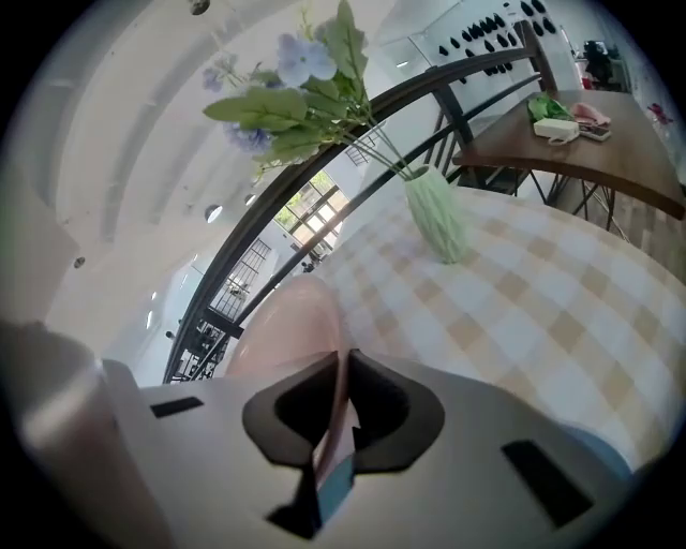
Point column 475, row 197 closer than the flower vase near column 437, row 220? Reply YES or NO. NO
